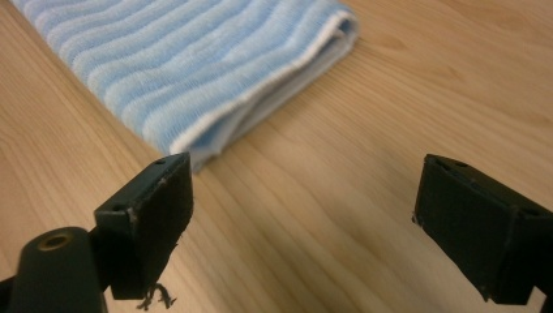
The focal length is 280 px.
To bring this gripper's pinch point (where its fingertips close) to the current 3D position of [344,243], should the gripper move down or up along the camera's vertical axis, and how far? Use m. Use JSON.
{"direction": "down", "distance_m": 0.032}

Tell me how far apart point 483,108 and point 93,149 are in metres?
0.216

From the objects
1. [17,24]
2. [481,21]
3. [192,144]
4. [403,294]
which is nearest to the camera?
[403,294]

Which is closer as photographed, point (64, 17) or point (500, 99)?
point (500, 99)

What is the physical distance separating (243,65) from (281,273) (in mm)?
115

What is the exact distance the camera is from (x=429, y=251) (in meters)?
0.123

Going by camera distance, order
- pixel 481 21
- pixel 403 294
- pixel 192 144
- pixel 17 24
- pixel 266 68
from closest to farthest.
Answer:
pixel 403 294 < pixel 192 144 < pixel 266 68 < pixel 481 21 < pixel 17 24

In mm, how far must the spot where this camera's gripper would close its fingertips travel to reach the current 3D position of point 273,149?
41

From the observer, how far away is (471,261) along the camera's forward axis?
0.241 feet

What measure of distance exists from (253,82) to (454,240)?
0.116m

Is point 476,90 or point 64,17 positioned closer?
point 476,90

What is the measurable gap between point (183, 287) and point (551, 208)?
6.60 inches

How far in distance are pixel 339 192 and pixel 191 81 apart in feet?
0.340

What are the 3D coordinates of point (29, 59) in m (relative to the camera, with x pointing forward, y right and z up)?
(0.198, -0.174, 0.068)

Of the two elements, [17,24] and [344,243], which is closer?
[344,243]

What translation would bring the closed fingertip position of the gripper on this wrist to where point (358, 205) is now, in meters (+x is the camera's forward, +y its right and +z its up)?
(0.022, 0.030, -0.017)

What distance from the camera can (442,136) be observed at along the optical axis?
0.147 metres

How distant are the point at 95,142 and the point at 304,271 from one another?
0.442 feet

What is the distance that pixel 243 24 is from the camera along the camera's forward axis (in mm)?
190

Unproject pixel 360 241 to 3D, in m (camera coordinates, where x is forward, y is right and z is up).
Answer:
(0.127, 0.038, -0.038)

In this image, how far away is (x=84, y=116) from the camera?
0.559 feet

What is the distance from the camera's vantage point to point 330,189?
0.454 feet

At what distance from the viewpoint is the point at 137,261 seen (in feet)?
0.216

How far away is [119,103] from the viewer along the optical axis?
154mm

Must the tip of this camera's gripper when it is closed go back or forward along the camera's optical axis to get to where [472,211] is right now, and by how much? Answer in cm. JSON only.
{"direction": "back", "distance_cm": 4.0}

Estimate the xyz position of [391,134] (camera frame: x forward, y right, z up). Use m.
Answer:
(0.149, 0.061, 0.011)

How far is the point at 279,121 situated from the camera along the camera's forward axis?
0.158 meters
